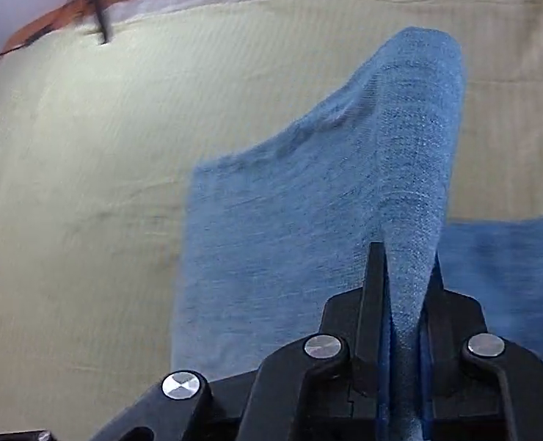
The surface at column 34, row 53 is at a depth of 651 millimetres.
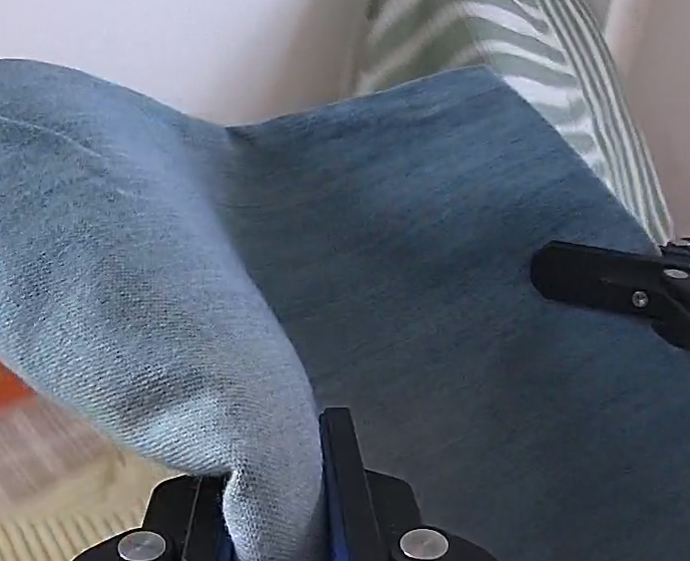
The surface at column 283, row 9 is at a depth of 511 millimetres.
